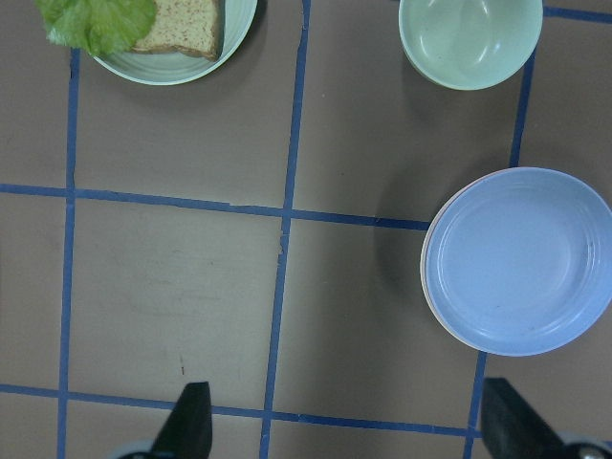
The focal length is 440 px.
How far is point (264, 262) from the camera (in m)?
0.503
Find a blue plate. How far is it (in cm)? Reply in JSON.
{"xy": [517, 253], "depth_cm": 49.6}
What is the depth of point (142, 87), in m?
0.480
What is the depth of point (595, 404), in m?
0.522
